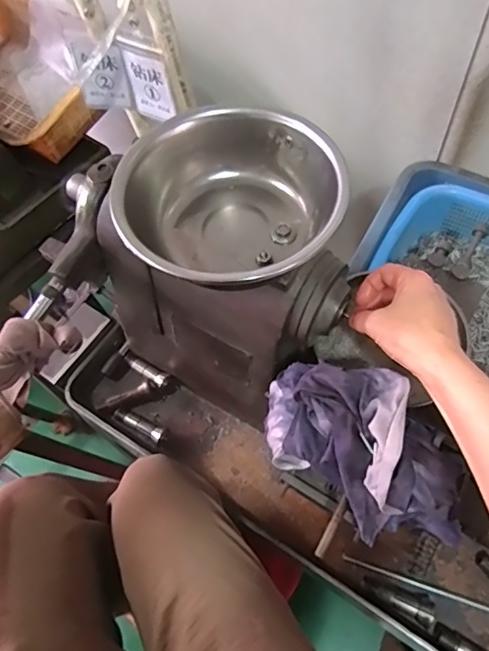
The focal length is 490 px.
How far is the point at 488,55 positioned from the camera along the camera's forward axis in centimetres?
60.7

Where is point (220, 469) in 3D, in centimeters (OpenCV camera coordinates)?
(-3.0, 17.8, 61.5)

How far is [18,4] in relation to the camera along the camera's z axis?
0.960 metres

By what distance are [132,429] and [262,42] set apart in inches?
25.87

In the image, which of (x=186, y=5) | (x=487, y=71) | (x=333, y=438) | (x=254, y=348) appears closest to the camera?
(x=333, y=438)

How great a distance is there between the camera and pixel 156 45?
522mm

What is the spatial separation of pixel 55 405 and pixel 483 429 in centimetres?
137.7

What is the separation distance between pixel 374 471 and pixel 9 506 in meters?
0.325

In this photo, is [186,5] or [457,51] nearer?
[457,51]

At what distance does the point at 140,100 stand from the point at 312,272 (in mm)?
364

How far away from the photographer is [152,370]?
672mm

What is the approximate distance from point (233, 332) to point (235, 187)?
0.140m

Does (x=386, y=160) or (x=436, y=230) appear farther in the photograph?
(x=386, y=160)

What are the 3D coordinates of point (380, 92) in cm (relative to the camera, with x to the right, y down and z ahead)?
(21.4, -36.6, 74.7)

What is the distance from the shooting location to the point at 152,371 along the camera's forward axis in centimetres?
67.1

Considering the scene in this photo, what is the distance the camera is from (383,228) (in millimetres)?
610

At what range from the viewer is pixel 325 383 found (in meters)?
0.384

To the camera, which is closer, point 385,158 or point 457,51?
point 457,51

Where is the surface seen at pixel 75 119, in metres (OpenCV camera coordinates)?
(-0.290, -0.356, 0.832)

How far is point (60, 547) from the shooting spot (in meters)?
0.444

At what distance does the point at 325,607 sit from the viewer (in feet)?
3.614

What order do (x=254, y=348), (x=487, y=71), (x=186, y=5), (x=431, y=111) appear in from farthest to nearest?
(x=186, y=5)
(x=431, y=111)
(x=487, y=71)
(x=254, y=348)

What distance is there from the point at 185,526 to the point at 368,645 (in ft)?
2.852
